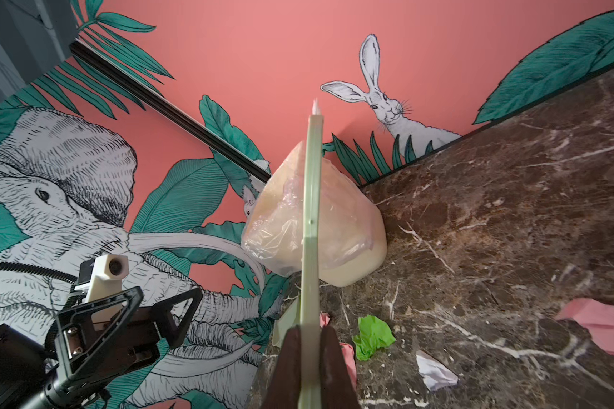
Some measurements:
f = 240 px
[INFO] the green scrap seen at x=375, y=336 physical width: 71 mm
